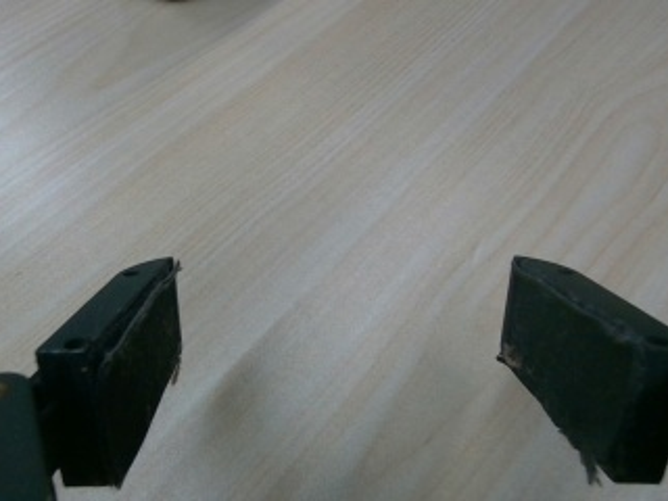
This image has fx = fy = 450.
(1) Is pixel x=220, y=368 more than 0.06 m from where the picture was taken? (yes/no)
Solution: yes
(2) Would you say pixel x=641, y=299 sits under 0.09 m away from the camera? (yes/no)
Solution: no
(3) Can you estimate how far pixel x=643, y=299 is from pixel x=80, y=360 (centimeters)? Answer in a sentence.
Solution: The distance of pixel x=80, y=360 from pixel x=643, y=299 is about 13.6 cm.
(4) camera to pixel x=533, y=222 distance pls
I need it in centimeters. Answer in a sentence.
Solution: In this image, the depth of pixel x=533, y=222 is roughly 14.1 cm.
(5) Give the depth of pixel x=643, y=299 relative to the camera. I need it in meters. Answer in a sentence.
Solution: The distance between the lens and pixel x=643, y=299 is 0.127 m.
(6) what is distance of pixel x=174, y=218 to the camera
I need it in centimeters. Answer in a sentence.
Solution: From where the picture was taken, pixel x=174, y=218 is about 14.3 cm away.
